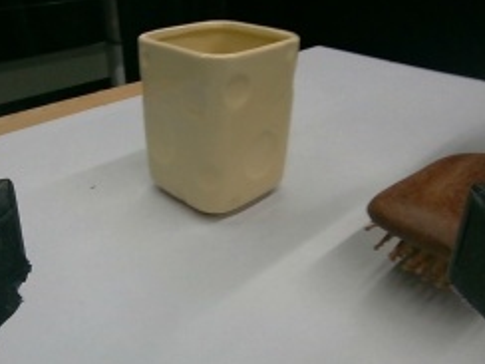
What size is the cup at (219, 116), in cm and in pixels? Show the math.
Actual span ≈ 13.8 cm
Opposite edges: (219, 20), (219, 211)
Span in pixels = 211 - 20 = 191 px
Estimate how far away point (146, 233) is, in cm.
28.2
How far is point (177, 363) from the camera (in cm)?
20.0
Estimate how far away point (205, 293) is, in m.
0.238
